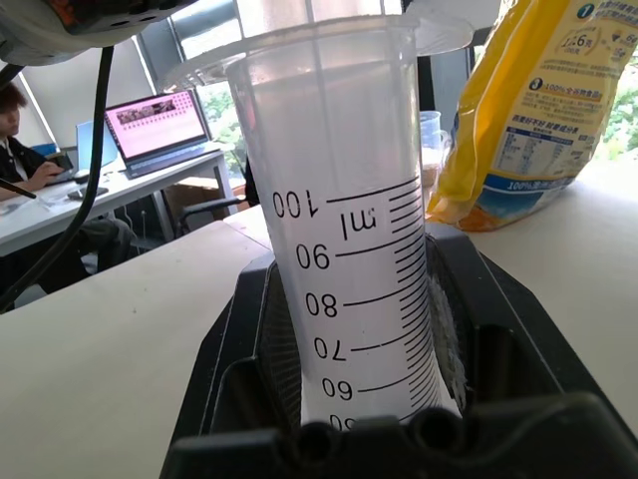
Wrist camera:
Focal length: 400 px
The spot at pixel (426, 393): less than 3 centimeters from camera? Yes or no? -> No.
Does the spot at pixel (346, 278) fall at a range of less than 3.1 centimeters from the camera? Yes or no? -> No.
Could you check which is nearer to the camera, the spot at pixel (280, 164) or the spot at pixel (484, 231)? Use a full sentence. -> Weighing the spot at pixel (280, 164) against the spot at pixel (484, 231) for camera distance, the nearer is the spot at pixel (280, 164).
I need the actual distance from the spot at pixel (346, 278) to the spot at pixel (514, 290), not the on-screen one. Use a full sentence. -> Taking depth into account, the spot at pixel (346, 278) and the spot at pixel (514, 290) are 2.8 centimeters apart.
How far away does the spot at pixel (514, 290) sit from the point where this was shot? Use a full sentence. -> The spot at pixel (514, 290) is at a depth of 6.5 centimeters.
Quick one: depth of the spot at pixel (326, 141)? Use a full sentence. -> The camera's distance to the spot at pixel (326, 141) comes out to 6.6 centimeters.
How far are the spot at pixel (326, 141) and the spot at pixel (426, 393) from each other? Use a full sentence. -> The spot at pixel (426, 393) lies at a distance from the spot at pixel (326, 141) of about 5.6 centimeters.
